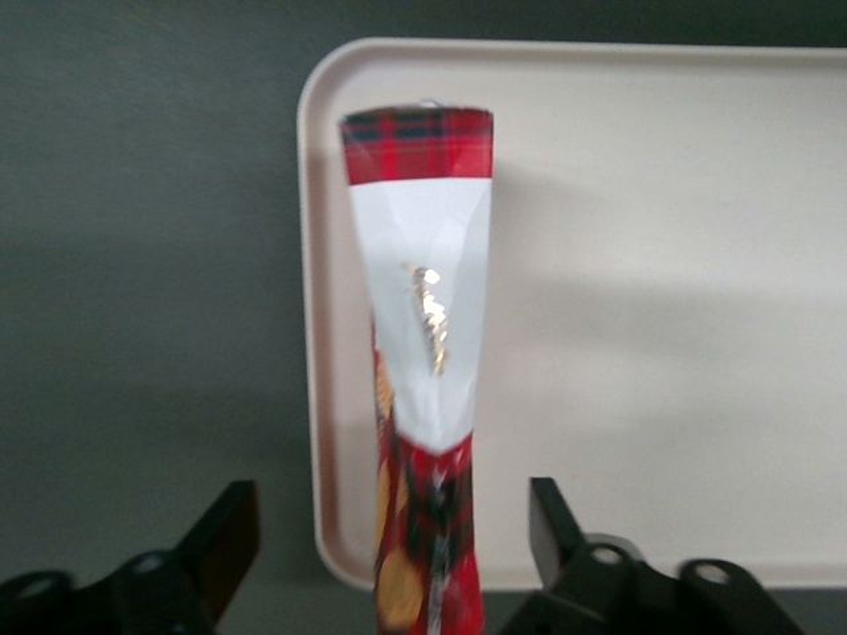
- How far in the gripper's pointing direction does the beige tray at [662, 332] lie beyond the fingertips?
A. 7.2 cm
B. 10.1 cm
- B
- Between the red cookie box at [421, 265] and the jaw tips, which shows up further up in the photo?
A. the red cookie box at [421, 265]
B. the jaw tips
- A
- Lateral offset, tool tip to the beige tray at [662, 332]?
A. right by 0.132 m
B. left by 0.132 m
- A
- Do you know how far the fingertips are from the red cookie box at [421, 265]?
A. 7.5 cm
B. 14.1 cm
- A
